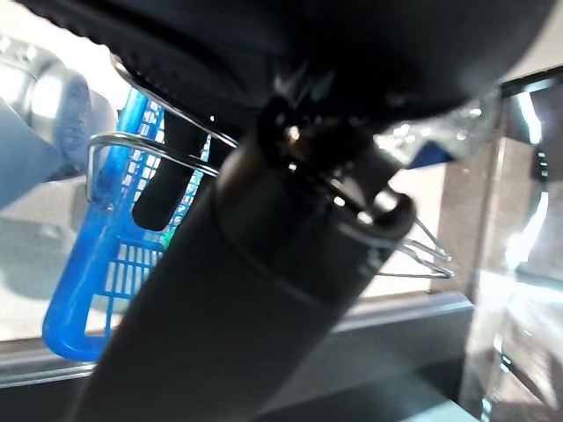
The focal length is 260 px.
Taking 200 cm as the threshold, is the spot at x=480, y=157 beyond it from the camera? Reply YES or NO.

NO

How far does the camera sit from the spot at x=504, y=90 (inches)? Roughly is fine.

24 in

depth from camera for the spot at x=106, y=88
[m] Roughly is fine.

0.42 m

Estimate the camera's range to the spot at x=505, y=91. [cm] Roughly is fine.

61 cm

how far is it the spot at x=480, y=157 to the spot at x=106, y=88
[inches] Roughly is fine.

31 in

